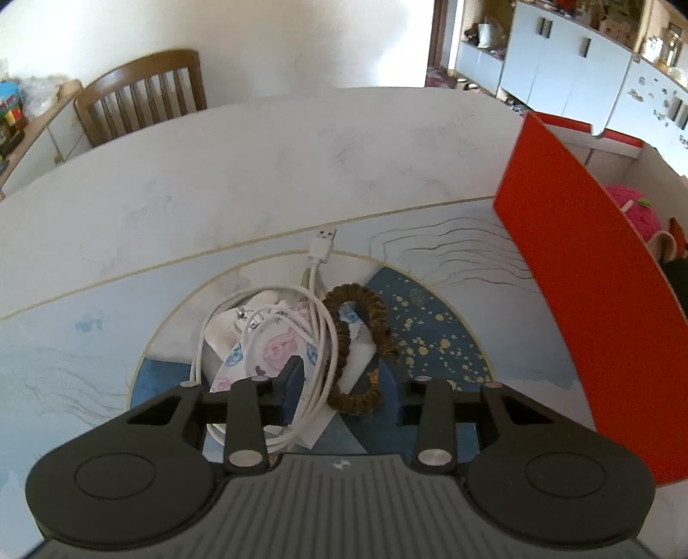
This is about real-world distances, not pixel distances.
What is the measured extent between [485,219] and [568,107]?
2.047m

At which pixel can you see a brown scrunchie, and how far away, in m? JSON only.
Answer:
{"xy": [356, 340], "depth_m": 0.203}

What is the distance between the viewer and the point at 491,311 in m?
0.218

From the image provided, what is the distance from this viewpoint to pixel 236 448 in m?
0.061

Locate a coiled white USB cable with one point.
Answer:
(333,344)

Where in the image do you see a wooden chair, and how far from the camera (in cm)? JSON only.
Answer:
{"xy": [142, 94], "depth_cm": 75.2}

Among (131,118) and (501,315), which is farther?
(131,118)

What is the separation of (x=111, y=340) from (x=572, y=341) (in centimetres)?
34.9

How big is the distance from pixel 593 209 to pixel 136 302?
13.12 inches

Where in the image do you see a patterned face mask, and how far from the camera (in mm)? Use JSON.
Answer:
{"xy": [274, 348], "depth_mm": 176}

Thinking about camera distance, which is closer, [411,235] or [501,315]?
[501,315]

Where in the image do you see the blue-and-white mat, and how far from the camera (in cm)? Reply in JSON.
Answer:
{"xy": [434, 343], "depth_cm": 20.4}

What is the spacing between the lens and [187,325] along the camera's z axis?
210 mm

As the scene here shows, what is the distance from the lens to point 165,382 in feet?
0.609

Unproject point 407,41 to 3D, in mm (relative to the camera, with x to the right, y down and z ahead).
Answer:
(249, -920, 933)

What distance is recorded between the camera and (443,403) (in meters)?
0.081

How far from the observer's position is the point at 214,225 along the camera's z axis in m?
0.265

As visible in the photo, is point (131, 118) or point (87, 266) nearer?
point (87, 266)

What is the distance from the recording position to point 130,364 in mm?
191

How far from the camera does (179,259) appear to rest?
0.800 ft

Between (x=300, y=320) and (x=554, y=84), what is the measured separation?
7.580 feet

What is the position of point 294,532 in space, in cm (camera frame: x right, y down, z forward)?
(-0.7, 3.9, 3.9)
